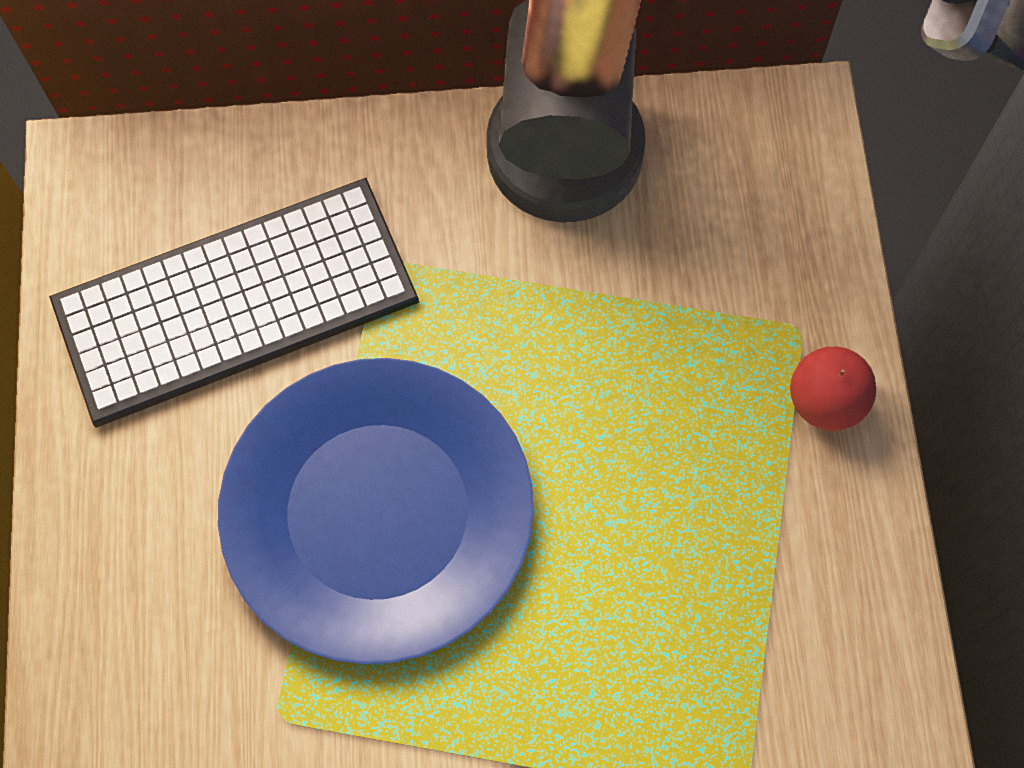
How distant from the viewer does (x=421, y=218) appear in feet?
4.520

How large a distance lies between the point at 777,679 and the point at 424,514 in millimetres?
321

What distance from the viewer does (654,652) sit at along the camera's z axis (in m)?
1.238

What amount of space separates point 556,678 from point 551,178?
0.440m

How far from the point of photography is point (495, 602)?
4.044 ft

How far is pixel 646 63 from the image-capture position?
5.116 ft

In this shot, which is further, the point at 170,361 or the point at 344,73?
the point at 344,73

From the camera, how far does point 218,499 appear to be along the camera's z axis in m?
1.265

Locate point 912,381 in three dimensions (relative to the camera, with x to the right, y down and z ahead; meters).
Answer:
(0.523, -0.003, 1.976)

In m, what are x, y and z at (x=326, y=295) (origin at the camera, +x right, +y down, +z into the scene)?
(-0.163, -0.078, 1.331)

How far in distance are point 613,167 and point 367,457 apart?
32.5cm

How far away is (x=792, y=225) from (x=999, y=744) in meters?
0.731

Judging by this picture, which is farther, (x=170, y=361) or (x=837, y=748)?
(x=170, y=361)

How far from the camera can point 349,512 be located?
4.190 feet

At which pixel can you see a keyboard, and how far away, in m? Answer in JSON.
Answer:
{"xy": [231, 301], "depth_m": 1.330}

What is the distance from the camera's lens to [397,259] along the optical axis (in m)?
1.346

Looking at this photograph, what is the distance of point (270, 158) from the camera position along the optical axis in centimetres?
140.0
